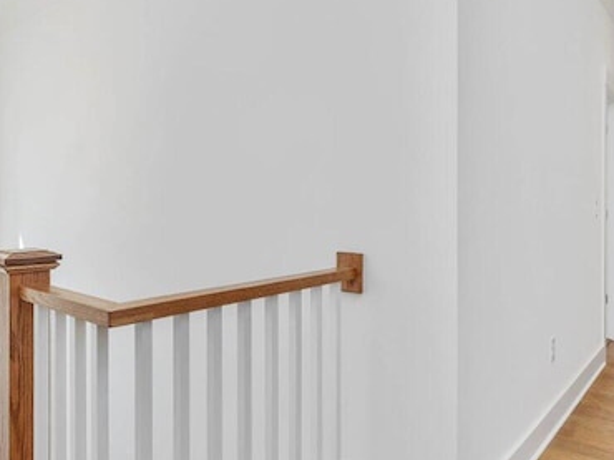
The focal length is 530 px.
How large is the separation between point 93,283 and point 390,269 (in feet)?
6.45

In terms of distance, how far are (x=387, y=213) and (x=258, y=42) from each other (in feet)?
3.06

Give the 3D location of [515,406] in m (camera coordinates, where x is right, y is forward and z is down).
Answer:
(0.81, 2.21, 0.68)

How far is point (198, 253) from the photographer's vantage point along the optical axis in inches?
96.5

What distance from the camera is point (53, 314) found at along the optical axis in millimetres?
1265

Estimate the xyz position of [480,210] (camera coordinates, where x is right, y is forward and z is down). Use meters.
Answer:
(0.57, 1.84, -0.07)

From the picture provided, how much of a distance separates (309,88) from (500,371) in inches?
49.6

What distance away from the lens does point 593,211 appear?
3385mm

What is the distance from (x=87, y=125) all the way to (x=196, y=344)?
154 centimetres

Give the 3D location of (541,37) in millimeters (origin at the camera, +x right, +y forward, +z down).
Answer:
(1056, 2474, -880)

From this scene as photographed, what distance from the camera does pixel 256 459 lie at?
2.24 metres

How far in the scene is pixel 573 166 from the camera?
9.68 ft

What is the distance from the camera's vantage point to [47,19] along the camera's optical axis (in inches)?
133

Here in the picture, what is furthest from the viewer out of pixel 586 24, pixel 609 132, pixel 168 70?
pixel 609 132

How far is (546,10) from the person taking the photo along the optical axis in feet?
8.34

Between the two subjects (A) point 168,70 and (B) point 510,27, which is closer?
(B) point 510,27

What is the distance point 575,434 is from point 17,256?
8.39 feet

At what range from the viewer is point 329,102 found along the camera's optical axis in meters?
1.94

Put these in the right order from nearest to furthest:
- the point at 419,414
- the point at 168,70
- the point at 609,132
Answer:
the point at 419,414, the point at 168,70, the point at 609,132

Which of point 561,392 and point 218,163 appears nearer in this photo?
point 218,163

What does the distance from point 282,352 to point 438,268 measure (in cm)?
78

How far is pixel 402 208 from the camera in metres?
1.77
